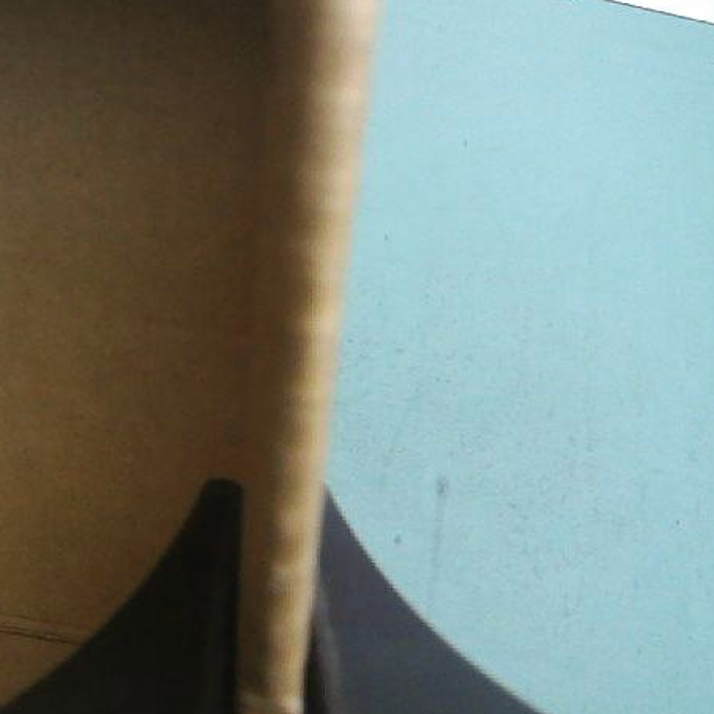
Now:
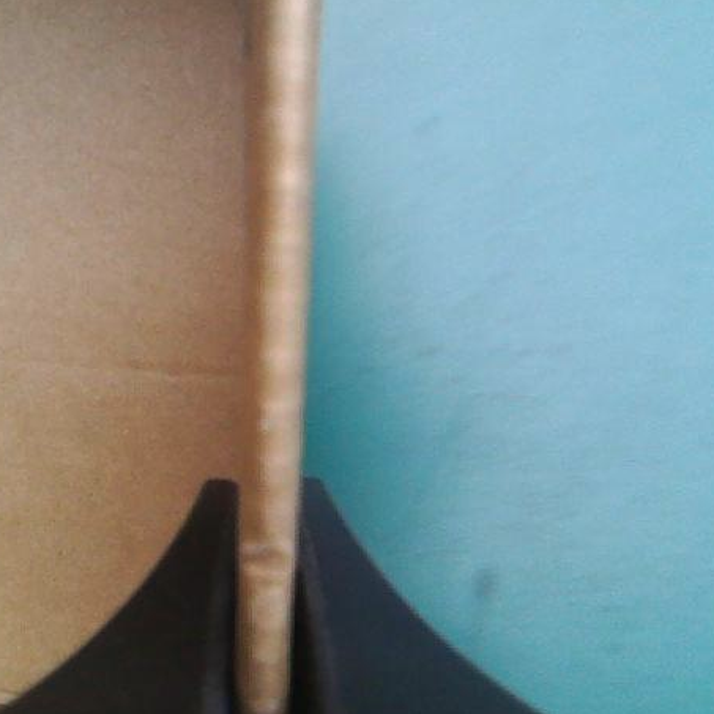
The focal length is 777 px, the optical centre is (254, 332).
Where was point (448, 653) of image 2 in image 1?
on the gripper
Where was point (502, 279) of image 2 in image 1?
[471, 314]
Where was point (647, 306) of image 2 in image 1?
[546, 340]
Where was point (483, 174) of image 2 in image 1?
[462, 256]
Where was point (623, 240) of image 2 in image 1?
[533, 303]
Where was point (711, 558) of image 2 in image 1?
[583, 487]
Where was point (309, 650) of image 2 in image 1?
on the gripper
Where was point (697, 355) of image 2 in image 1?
[572, 370]
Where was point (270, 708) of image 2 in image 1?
moved
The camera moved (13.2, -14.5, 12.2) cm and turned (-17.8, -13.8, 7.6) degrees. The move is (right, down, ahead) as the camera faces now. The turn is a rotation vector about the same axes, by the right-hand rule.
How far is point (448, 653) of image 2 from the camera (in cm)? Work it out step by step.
Same point in image 1: it moves with the camera, so can't triangulate
Depth ~ 7.5 cm
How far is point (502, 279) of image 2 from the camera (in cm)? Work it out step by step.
Same point in image 1: (471, 314)
Lens distortion: small
Corrected for the turn = (471, 314) rotated by (17.8, 13.8, -7.6) degrees = (694, -3)
Parallax in y = -3 - 279 = -282 px
Pixels from centre = -3 - 332 = -335 px
Depth = (focal length * move down - pixels from centre * move ahead) / parallax = (777 * (-14.5) - (-335) * 12.2) / (-282) = (-11266.5 - (-4087)) / (-282) = -7179.5 / (-282) = 25.5 cm
